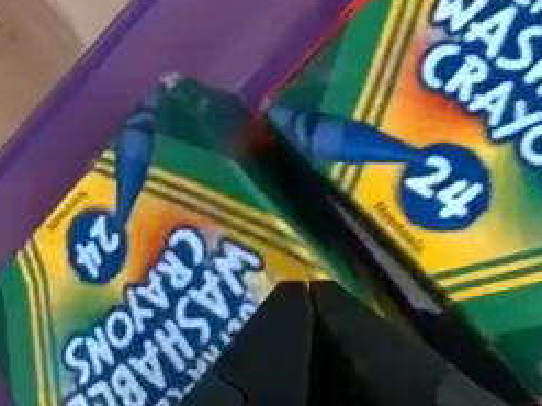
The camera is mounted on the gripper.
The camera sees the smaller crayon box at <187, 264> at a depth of 13.3 centimeters.
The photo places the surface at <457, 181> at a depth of 11.9 centimeters.
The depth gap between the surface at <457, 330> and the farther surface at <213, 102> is 2.3 centimeters.
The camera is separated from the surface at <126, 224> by 13.9 centimeters.
